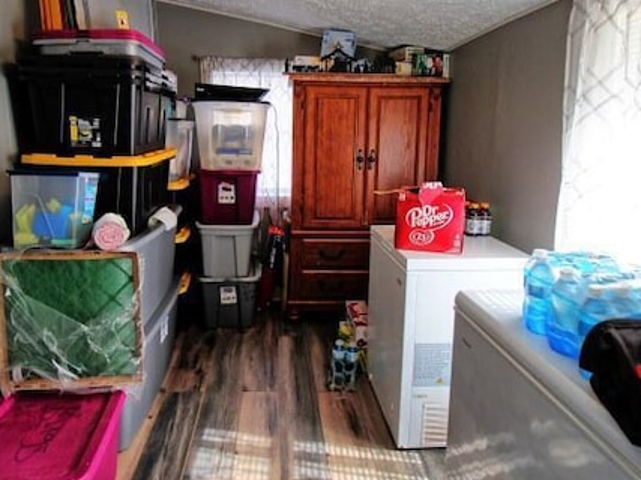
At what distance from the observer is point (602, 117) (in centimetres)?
156

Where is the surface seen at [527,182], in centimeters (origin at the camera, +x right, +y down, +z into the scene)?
(92, -26, 212)

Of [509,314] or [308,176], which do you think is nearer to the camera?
[509,314]

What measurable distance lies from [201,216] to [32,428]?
5.82 ft

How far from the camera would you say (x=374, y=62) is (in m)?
3.34

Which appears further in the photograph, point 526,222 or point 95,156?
point 526,222

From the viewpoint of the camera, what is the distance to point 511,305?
4.62 ft

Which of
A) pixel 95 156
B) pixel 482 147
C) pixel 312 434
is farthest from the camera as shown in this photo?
pixel 482 147

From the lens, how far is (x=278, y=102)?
3413 mm

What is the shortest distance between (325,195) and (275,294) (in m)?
0.96

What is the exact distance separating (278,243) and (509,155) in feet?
5.72

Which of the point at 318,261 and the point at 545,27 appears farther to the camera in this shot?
the point at 318,261

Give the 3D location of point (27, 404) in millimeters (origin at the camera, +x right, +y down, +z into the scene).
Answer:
(-977, 546, 1528)

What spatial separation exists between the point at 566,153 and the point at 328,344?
6.00 ft

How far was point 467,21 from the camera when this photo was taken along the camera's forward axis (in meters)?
2.44

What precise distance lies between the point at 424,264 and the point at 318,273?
55.9 inches

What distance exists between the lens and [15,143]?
5.66ft

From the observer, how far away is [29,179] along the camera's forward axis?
152 cm

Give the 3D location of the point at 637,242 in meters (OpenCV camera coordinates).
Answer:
(0.95, 0.00, 1.46)

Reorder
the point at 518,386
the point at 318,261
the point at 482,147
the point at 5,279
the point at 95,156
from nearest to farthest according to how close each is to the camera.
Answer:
1. the point at 518,386
2. the point at 5,279
3. the point at 95,156
4. the point at 482,147
5. the point at 318,261

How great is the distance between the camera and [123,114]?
172cm

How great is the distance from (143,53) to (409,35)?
1.79m

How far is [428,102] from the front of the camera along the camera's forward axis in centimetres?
307
